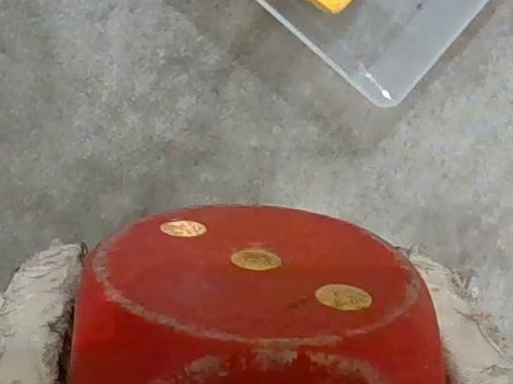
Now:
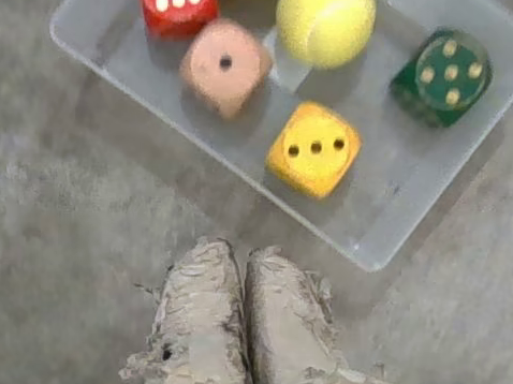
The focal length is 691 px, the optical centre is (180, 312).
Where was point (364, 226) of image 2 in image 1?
[378, 50]
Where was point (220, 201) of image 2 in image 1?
[215, 14]
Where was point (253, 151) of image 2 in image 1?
out of view
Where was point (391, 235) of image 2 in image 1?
[409, 62]
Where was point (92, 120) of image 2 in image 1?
out of view
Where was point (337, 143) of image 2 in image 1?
out of view
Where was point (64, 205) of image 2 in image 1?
[32, 13]
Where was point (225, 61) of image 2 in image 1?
out of view
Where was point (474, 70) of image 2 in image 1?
out of view
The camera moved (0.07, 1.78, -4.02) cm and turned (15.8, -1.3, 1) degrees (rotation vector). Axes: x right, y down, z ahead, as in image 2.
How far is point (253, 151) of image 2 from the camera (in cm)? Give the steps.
Same point in image 1: out of view, so can't triangulate
Depth ≈ 50.5 cm
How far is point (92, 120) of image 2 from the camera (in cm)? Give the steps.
Same point in image 1: out of view, so can't triangulate
Depth ≈ 50.9 cm
